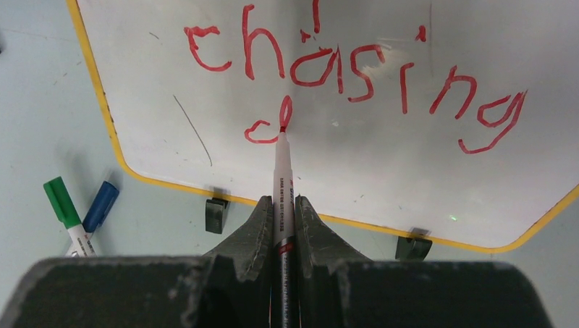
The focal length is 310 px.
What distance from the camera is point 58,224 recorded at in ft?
0.821

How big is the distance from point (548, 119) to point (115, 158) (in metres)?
0.295

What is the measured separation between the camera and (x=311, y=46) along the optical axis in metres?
0.148

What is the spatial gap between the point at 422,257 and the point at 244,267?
0.630 ft

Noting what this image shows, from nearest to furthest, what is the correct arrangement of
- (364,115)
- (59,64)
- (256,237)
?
(256,237) < (364,115) < (59,64)

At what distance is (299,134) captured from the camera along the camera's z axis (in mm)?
182

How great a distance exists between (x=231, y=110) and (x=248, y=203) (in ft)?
0.260

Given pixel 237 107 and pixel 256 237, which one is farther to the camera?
pixel 237 107

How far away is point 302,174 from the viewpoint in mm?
202

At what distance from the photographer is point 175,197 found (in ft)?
0.831

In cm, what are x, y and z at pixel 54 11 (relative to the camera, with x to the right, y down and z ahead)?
(-21.1, -13.6, 27.6)

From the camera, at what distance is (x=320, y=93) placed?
16.3 centimetres

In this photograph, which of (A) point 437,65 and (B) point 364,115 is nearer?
(A) point 437,65

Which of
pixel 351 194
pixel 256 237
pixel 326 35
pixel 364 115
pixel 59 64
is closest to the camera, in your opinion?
pixel 256 237

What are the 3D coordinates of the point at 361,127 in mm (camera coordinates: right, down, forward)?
(40, -21, 174)

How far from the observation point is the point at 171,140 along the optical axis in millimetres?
197

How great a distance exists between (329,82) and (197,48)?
6.8cm

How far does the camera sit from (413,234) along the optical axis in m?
0.227

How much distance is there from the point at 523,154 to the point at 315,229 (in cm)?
14.4

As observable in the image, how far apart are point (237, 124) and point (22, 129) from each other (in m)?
0.213

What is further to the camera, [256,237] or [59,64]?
[59,64]

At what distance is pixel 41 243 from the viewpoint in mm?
248

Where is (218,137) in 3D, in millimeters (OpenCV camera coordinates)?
(-44, -16, 191)
